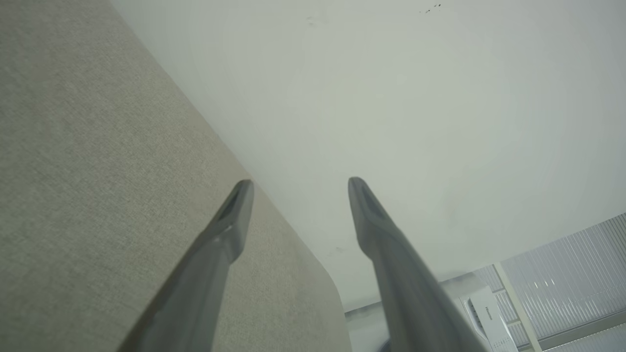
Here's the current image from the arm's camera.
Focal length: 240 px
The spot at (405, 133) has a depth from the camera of 69.0 centimetres.
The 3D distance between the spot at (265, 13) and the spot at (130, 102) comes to 35.3 centimetres.
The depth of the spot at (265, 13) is 48.7 centimetres.
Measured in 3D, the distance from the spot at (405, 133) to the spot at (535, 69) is 39.8 centimetres.
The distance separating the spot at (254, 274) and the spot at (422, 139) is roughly 60.8 centimetres.
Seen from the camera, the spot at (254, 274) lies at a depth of 33.0 centimetres.
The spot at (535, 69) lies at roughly 63.3 centimetres from the camera.
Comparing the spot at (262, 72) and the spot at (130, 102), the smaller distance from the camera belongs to the spot at (130, 102).
